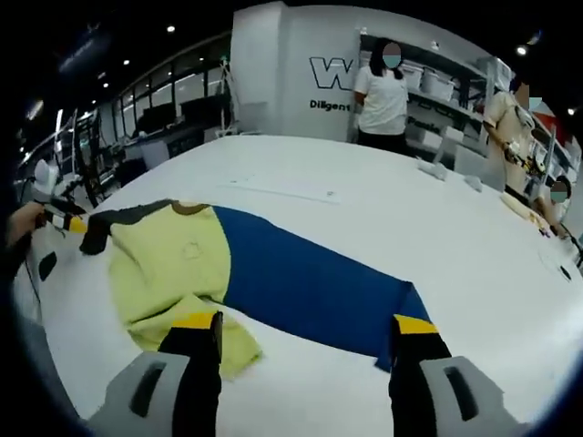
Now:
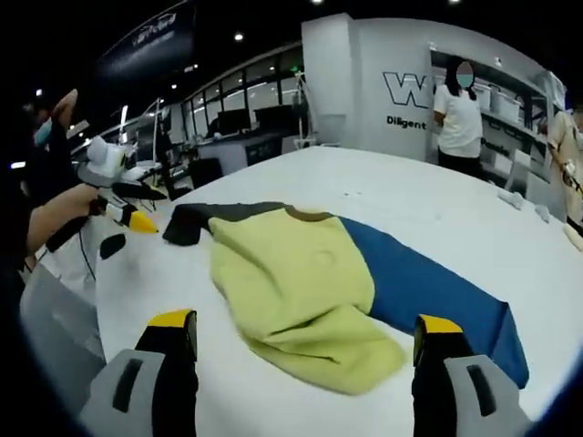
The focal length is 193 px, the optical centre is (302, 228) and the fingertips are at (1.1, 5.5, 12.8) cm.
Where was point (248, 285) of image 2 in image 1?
[129, 282]
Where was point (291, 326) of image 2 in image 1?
[147, 315]
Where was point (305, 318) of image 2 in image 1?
[156, 307]
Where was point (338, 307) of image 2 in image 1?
[184, 296]
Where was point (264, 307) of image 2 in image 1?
[135, 301]
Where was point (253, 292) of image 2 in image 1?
[131, 288]
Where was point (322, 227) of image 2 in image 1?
[200, 219]
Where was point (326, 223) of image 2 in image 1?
[203, 214]
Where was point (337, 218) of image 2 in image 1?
[211, 208]
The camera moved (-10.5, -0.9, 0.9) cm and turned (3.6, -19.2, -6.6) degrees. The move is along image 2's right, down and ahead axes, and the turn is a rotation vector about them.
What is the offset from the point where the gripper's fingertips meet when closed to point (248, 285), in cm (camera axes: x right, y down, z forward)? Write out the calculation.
In image 1: (129, 282)
Lens distortion: too large to triangulate
Estimated depth ≈ 23.1 cm
Right of the camera ≈ -6.9 cm
Down from the camera ≈ 7.3 cm
Offset = (right, down, depth) − fingertips = (-6.9, 7.3, 23.1) − (1.1, 5.5, 12.8) = (-8.0, 1.8, 10.3) cm
Between the fingers? no
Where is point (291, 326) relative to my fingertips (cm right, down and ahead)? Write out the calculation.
In image 1: (147, 315)
Lens distortion: too large to triangulate
Estimated depth ≈ 16.5 cm
Right of the camera ≈ -1.1 cm
Down from the camera ≈ 9.3 cm
Offset = (right, down, depth) − fingertips = (-1.1, 9.3, 16.5) − (1.1, 5.5, 12.8) = (-2.2, 3.8, 3.7) cm
Between the fingers? no
